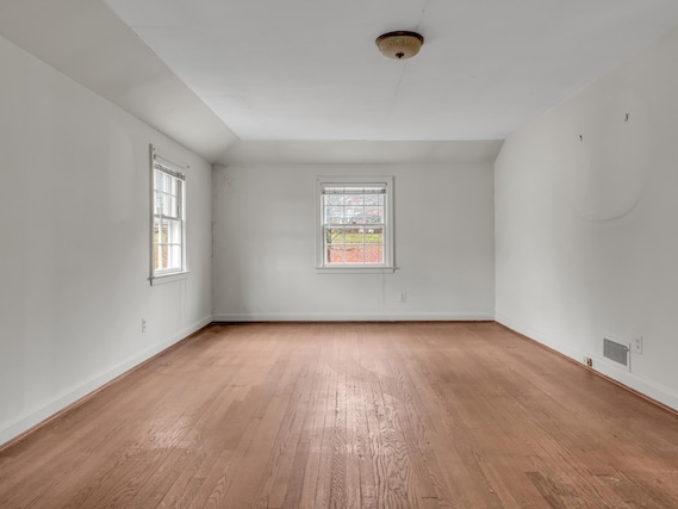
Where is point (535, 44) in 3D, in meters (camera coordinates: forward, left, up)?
(3.09, -1.36, 1.45)

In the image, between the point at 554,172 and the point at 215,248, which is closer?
the point at 554,172

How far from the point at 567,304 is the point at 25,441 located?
170 inches

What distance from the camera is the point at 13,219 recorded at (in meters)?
2.58

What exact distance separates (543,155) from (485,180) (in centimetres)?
162

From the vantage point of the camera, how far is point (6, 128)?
253 cm

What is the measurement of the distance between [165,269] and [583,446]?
4176 millimetres

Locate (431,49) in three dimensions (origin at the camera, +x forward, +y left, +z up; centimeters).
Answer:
(317, -66, 145)

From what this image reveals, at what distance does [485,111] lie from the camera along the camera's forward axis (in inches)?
183

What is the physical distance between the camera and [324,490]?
6.37 feet

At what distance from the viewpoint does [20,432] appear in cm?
258

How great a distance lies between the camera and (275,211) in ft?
21.0

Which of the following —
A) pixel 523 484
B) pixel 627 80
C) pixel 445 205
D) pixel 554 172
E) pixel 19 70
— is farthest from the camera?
pixel 445 205

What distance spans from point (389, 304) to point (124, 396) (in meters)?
3.90

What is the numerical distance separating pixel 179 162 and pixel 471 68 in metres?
3.27

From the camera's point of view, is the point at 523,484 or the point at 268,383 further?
the point at 268,383

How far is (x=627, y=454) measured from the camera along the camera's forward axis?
2.24m

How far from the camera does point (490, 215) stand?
6.35 meters

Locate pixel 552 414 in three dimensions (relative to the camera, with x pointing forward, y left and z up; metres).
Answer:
(2.82, -1.35, -1.01)

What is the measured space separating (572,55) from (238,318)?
5026mm

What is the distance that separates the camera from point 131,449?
237 cm

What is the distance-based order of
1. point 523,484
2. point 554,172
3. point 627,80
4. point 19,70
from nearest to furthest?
point 523,484, point 19,70, point 627,80, point 554,172
